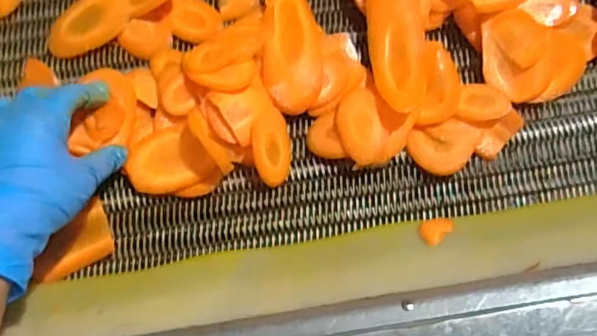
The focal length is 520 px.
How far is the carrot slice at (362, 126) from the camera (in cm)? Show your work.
Endpoints: (351, 91), (373, 165)
Physical size ≈ 6.1 cm
Size in the image = √((373 − 351)² + (165 − 91)²) = 77 px
Distance = focal length × physical size ÷ size in the image = 520 × 6.1 ÷ 77 = 41.2 cm
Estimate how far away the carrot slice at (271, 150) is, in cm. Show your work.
Endpoints: (269, 103), (278, 186)
Physical size ≈ 6.6 cm
Size in the image = √((278 − 269)² + (186 − 103)²) = 83 px
Distance = focal length × physical size ÷ size in the image = 520 × 6.6 ÷ 83 = 41.3 cm
